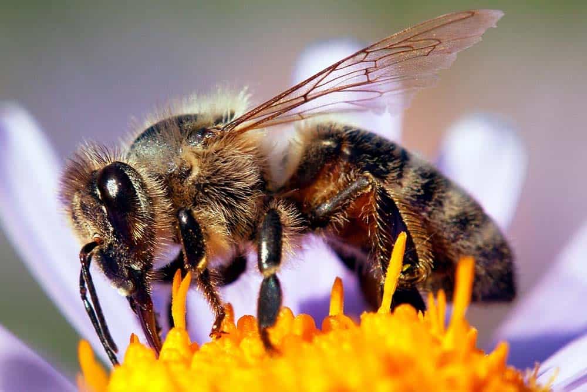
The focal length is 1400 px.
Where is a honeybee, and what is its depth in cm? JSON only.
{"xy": [290, 193], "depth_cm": 4.1}
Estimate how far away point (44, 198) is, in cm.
4.8
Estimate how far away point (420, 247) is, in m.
0.041
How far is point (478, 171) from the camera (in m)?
0.052
